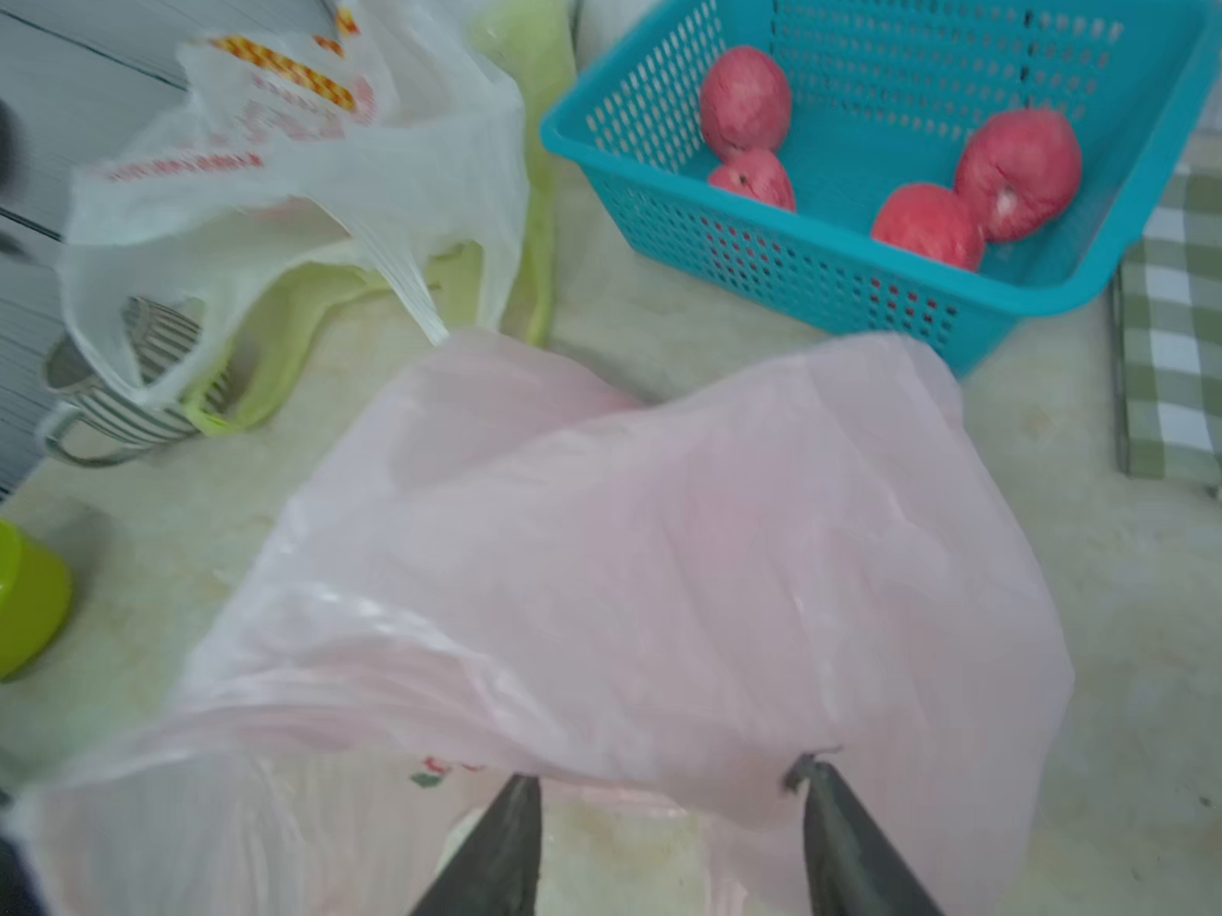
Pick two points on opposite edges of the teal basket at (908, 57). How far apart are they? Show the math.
Real size ≈ 31.6 cm
Edge pixels: (587, 176), (1169, 176)
Size in pixels = 1169 − 587 = 582 px
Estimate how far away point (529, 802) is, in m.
0.083
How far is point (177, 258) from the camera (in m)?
0.370
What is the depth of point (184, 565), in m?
0.374
